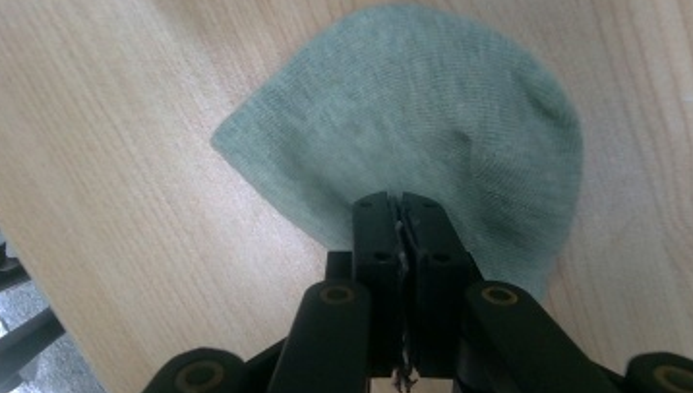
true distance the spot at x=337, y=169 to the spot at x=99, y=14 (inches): 2.9
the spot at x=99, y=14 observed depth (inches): 4.3
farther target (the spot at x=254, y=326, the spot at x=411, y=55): spot at x=254, y=326
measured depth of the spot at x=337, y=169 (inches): 4.2
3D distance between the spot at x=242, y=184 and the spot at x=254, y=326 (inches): 1.7
